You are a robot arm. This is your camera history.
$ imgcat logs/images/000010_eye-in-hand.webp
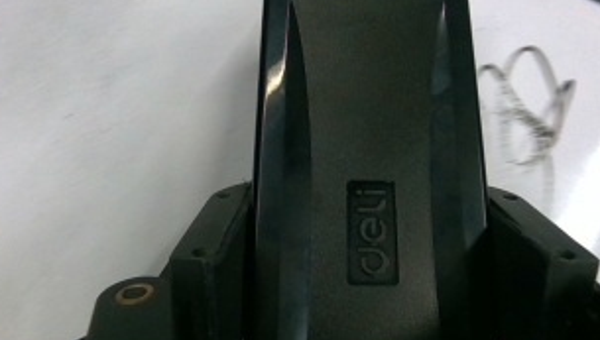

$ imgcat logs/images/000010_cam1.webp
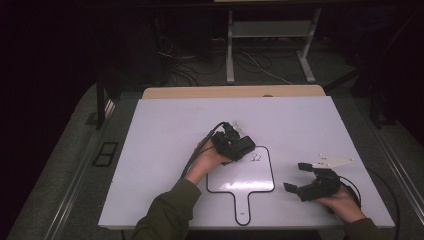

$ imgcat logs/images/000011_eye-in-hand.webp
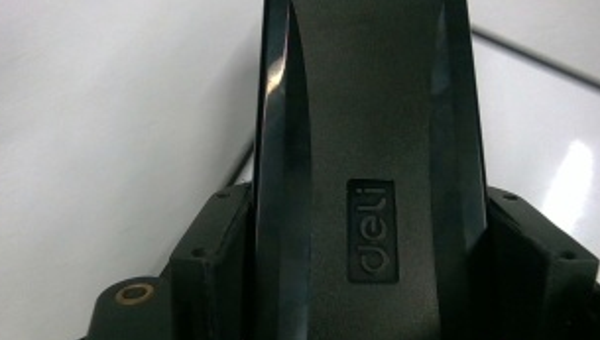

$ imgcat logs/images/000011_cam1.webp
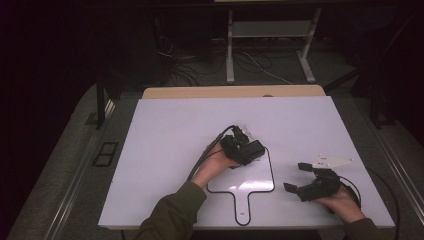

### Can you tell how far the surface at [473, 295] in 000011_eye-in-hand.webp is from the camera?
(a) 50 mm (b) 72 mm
(b)

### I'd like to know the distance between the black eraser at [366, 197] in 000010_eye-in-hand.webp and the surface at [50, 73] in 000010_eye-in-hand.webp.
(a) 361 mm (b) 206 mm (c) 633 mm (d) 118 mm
(d)

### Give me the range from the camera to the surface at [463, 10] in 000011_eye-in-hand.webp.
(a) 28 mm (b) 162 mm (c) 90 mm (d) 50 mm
(c)

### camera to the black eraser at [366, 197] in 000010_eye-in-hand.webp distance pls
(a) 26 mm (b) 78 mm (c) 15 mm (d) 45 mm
(b)

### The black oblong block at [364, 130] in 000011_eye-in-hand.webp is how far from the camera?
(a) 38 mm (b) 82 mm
(b)

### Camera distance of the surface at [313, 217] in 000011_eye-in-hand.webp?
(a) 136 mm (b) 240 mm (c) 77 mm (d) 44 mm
(c)

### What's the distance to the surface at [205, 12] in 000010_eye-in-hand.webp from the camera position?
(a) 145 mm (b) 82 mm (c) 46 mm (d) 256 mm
(a)

